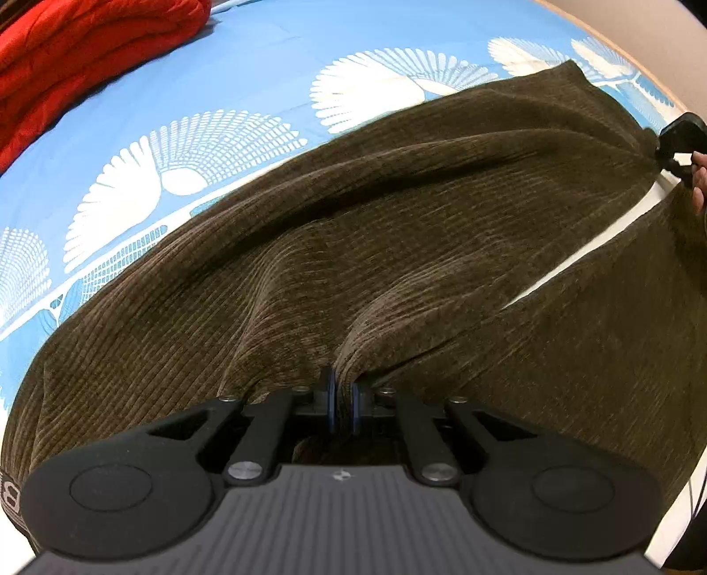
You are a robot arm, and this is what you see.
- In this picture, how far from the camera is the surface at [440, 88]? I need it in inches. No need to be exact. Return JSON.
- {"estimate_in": 13}
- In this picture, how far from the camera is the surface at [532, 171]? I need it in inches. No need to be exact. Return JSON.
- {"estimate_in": 9}
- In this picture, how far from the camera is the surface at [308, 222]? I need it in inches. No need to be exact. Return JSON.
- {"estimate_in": 8}
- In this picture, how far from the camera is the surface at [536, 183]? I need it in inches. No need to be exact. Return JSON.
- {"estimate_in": 9}
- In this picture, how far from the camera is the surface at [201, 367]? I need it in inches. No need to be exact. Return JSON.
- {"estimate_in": 7}
